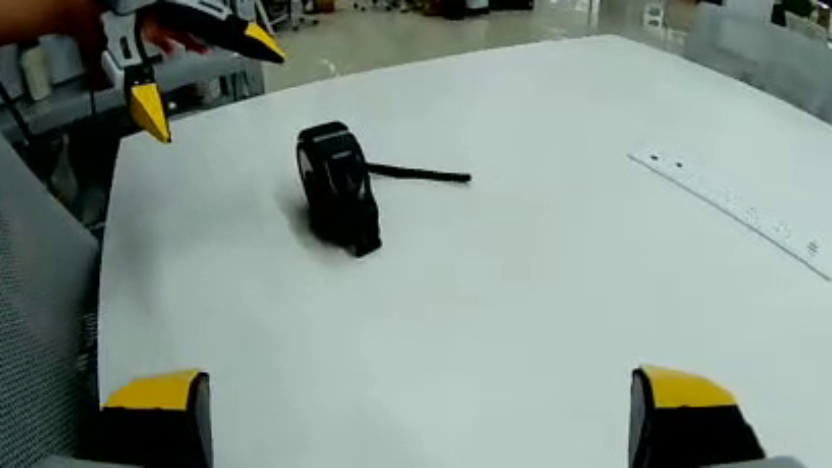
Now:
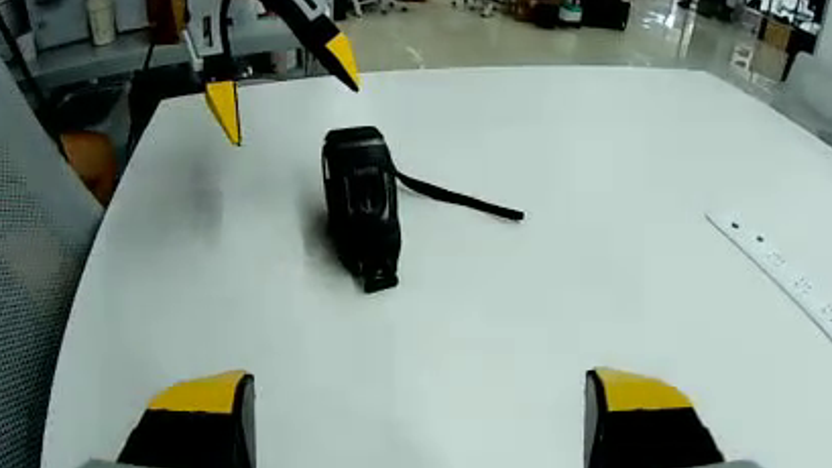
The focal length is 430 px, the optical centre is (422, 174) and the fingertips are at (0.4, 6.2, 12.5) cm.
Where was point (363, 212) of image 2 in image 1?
[345, 189]
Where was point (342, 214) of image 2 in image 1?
[325, 196]
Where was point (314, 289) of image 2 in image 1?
[310, 263]
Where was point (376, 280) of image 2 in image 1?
[364, 244]
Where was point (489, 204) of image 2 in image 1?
[440, 173]
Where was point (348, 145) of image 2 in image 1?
[322, 138]
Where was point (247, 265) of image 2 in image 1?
[247, 257]
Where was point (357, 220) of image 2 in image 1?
[339, 199]
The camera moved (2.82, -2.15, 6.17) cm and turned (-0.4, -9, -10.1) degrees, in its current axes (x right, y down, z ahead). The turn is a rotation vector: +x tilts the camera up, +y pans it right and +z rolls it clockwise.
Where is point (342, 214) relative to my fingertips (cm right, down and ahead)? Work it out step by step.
Same point in image 1: (325, 196)
Lens distortion: small
Corrected for the turn = (325, 196) rotated by (0.4, 9, 10.1) degrees = (392, 181)
Disparity in x = 392 - 342 = 50 px
Pixels from centre = 392 - 422 = -30 px
Depth = (focal length * move right - pixels from centre * move ahead) / disparity = (430 * 2.82 - (-30) * 6.17) / 50 = (1212.6 - (-185.1)) / 50 = 1397.7 / 50 = 28.0 cm
Right of the camera = (x - centre x) * depth / focal length = (342 - 422) * 28.0 / 430 = -5.2 cm
Down from the camera = (y - centre y) * depth / focal length = (214 - 174) * 28.0 / 430 = 2.6 cm
Offset = (right, down, depth) - fingertips = (-5.2, 2.6, 28.0) - (0.4, 6.2, 12.5) = (-5.6, -3.6, 15.5) cm
Between the fingers? no
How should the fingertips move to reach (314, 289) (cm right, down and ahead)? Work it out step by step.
Same point in image 1: (310, 263)
Lens distortion: small
Corrected for the turn = (310, 263) rotated by (0.4, 9, 10.1) degrees = (367, 243)
Disparity in x = 367 - 314 = 53 px
Pixels from centre = 367 - 422 = -55 px
Depth = (focal length * move right - pixels from centre * move ahead) / disparity = (430 * 2.82 - (-55) * 6.17) / 53 = (1212.6 - (-339.35)) / 53 = 1551.95 / 53 = 29.3 cm
Right of the camera ≈ -7.7 cm
Down from the camera ≈ 8.2 cm
Offset = (right, down, depth) - fingertips = (-7.7, 8.2, 29.3) - (0.4, 6.2, 12.5) = (-8.1, 2.0, 16.8) cm
Between the fingers? no
